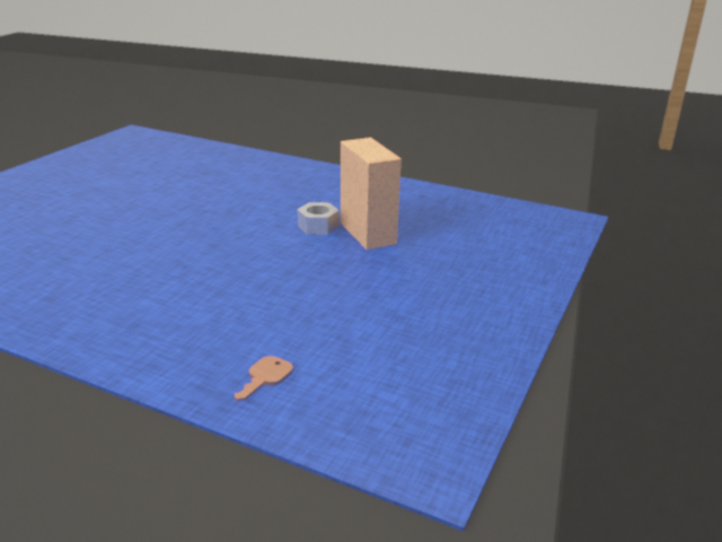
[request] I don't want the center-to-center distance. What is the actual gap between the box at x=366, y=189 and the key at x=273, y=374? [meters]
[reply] 0.170 metres
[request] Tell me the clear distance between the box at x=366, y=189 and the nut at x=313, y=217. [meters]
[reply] 0.004 metres
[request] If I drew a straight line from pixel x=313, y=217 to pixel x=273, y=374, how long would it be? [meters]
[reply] 0.207 metres
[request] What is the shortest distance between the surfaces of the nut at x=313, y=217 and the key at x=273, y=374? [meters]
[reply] 0.188 metres
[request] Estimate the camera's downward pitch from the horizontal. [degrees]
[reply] 29°
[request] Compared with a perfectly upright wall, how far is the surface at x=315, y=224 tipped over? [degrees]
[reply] 0°
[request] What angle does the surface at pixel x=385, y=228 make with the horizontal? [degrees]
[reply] 90°
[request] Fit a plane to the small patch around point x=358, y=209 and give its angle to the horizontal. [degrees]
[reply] 90°
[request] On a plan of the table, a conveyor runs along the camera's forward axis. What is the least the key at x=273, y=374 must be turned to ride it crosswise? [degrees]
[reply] 58°
